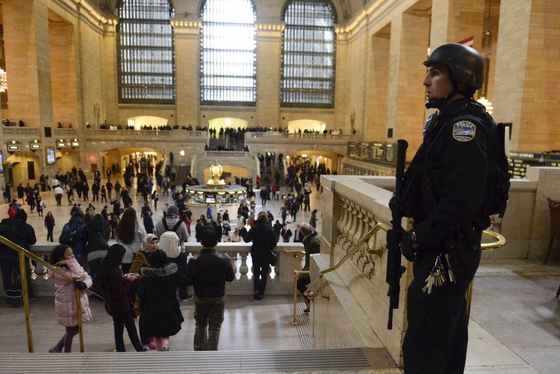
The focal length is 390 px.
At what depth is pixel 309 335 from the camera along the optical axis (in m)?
4.50

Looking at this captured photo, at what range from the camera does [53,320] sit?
15.2 feet

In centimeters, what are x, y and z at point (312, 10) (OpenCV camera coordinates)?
(307, -1666, 3662)

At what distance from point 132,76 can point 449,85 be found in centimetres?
3908

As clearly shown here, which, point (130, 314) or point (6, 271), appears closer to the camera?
point (130, 314)

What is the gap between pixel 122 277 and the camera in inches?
149

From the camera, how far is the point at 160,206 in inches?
727

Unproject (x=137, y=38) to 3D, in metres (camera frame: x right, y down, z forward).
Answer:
(-13.19, -13.77, 35.97)

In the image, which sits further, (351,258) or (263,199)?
(263,199)

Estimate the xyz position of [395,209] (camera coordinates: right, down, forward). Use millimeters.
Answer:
(569, 108, 1909)

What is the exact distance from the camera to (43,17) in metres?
23.2

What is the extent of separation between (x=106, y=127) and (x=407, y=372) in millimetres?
34833

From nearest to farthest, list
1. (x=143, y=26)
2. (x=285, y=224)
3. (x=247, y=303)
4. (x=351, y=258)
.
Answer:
(x=351, y=258) → (x=247, y=303) → (x=285, y=224) → (x=143, y=26)

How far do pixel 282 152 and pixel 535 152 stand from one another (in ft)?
64.5

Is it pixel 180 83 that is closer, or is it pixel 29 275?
pixel 29 275

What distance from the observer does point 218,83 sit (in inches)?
1474

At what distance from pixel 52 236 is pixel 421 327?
1189 centimetres

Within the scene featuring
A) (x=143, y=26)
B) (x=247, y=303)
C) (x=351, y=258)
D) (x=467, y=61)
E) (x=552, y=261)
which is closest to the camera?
(x=467, y=61)

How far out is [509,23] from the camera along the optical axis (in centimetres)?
1320

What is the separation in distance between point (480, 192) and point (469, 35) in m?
18.9

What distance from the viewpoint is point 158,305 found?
3547 millimetres

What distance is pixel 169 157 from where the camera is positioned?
29031 mm

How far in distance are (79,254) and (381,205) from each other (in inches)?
189
